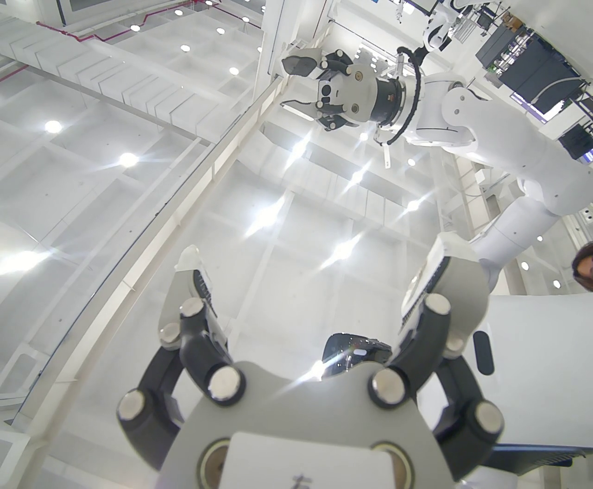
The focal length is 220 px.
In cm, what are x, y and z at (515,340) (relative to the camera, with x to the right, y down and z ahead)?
(32.4, 16.7, 31.4)

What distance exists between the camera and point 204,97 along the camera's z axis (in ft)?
11.08

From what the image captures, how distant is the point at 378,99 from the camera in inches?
11.81

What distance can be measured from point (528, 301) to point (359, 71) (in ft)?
1.43

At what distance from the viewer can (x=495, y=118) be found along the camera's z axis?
0.33m

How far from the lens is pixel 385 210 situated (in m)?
3.87

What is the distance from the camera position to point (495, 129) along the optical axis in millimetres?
332

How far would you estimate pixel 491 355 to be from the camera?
0.33 metres

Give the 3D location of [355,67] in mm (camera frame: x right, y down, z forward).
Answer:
(71, -206, 278)

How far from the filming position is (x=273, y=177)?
11.163 ft

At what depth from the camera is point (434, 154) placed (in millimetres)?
4832

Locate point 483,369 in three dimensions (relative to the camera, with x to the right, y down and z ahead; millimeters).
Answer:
(282, 215, 322)

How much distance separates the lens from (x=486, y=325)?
13.91 inches
